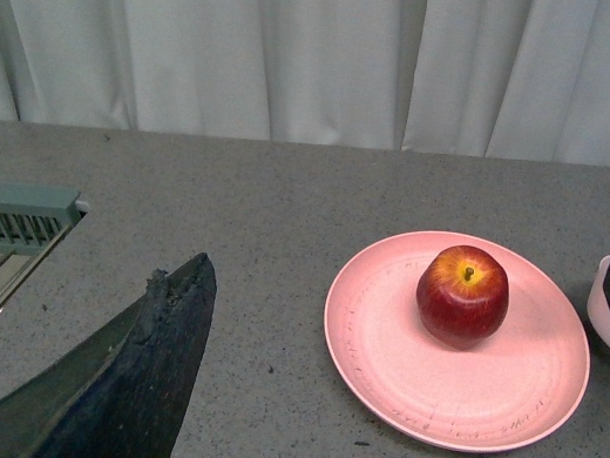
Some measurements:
<question>If you were moving the apple instead, would you move it left or right, as the camera sees it, to put it dead centre?
(A) right
(B) left</question>
<answer>(B)</answer>
<question>To tow the apple further from the centre of the photo, which side of it should the rope be tied to, right or left?
(A) right
(B) left</question>
<answer>(A)</answer>
<question>The plate @ (496, 396) sits toward which compass direction, west or east, if this photo was taken with the camera level and looking north?
(A) east
(B) west</question>
<answer>(A)</answer>
